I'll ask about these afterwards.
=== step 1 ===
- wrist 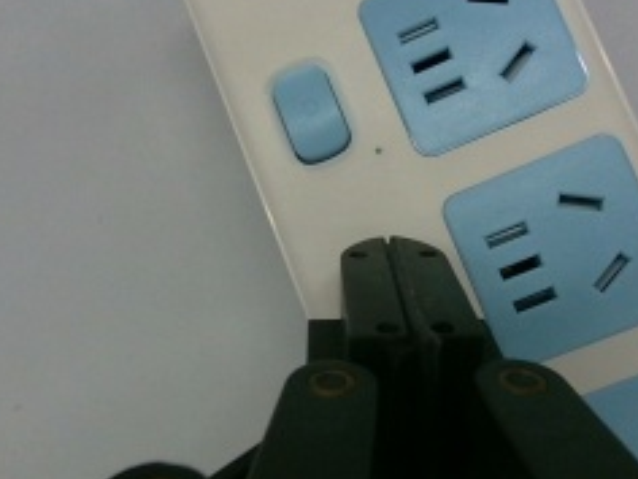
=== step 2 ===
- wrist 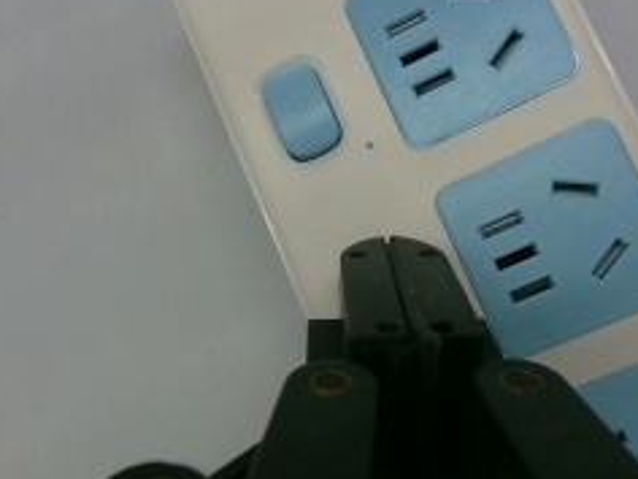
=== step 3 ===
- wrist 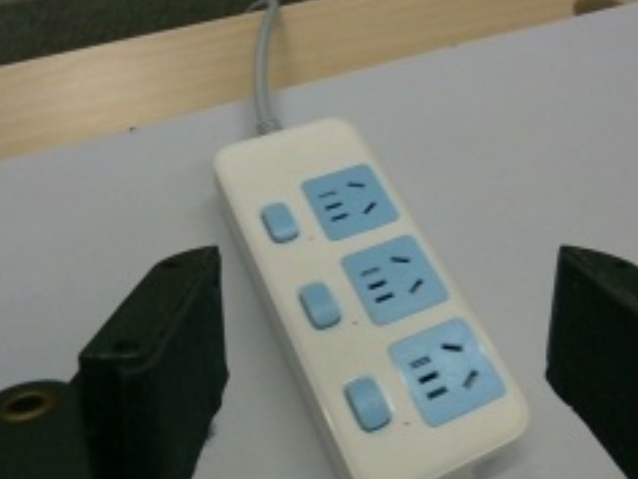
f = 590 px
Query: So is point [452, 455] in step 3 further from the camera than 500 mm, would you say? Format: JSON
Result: {"estimate": false}
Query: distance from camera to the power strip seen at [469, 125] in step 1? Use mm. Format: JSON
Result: {"estimate_mm": 108}
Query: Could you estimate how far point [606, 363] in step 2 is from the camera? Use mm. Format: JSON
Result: {"estimate_mm": 99}
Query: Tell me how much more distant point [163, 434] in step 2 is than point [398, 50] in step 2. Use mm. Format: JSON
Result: {"estimate_mm": 38}
